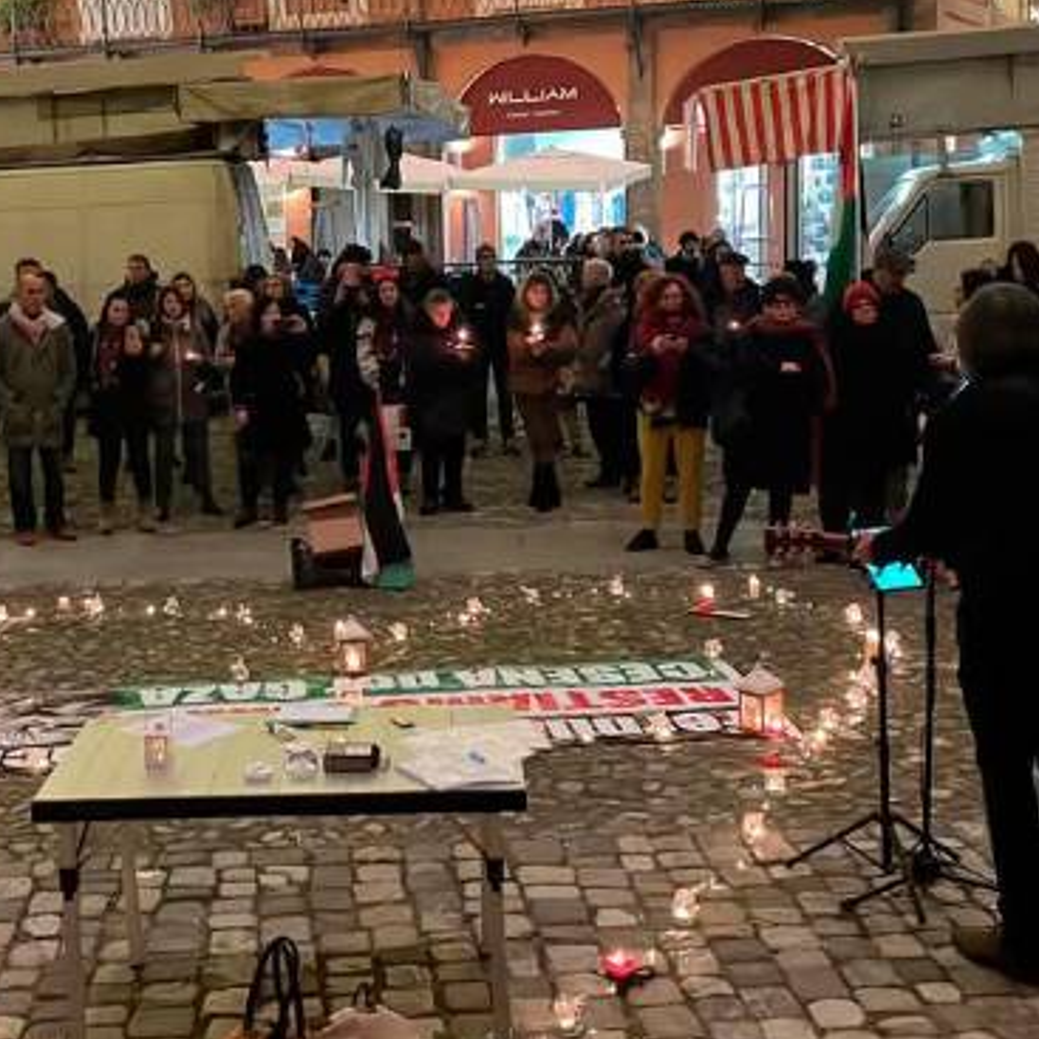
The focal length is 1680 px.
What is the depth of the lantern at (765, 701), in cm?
644.5
